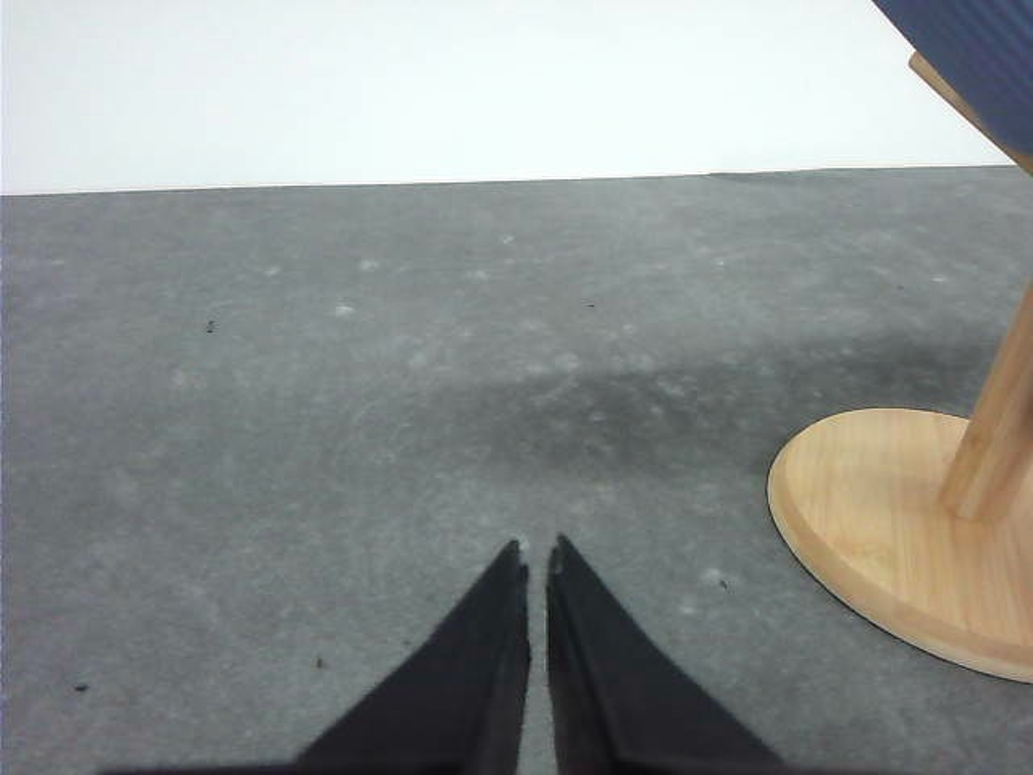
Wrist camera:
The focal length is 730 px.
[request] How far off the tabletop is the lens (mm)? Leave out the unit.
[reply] 210
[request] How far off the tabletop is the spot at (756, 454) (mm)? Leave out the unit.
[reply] 0
